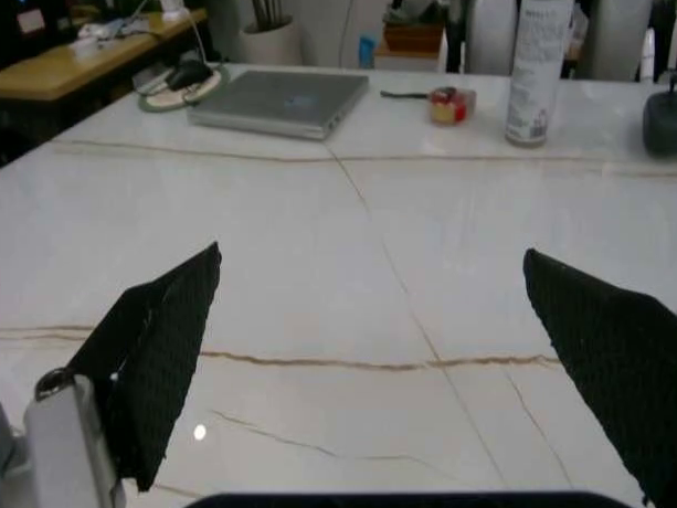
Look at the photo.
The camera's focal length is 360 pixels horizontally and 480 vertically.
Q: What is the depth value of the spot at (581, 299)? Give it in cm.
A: It's 9.3 cm away.
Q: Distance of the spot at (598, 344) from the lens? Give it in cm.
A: Close to 8.8 cm.
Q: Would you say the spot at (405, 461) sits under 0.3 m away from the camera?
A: Yep
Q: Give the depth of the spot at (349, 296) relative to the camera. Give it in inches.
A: That's 13.9 in.
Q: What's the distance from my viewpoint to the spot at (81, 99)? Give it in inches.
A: Close to 47.5 in.
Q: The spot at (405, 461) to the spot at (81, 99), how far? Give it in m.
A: Around 1.437 m.
